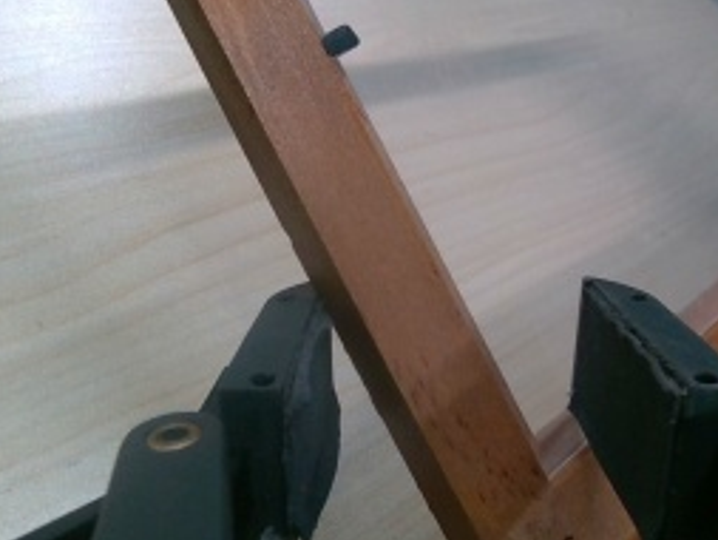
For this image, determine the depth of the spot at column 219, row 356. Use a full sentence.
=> The distance from the camera to the spot at column 219, row 356 is 15.1 cm.
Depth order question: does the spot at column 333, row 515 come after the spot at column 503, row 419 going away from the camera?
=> Yep
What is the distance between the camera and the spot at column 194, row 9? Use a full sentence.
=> Measured from the camera, the spot at column 194, row 9 is 8.6 cm away.
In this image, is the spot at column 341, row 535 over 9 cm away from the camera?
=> Yep
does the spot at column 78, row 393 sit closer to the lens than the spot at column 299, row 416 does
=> Nope
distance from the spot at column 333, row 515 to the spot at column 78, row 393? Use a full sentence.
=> The spot at column 78, row 393 lies at a distance from the spot at column 333, row 515 of about 6.2 cm.
